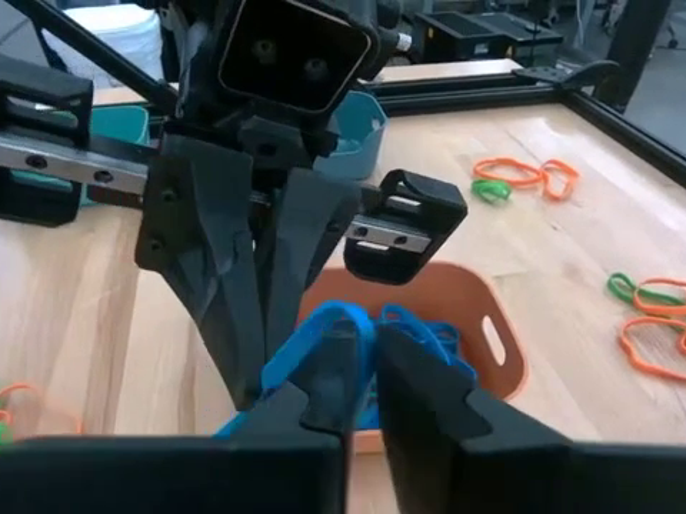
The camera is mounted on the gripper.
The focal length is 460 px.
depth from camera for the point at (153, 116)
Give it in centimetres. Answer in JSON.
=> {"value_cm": 55.2}
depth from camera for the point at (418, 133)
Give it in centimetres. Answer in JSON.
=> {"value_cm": 57.2}
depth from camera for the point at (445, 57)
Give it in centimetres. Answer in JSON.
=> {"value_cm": 212.0}
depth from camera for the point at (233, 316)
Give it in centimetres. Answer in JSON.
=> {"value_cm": 12.8}
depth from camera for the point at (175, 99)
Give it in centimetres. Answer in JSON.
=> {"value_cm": 53.4}
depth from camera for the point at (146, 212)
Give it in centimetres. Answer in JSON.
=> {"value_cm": 15.0}
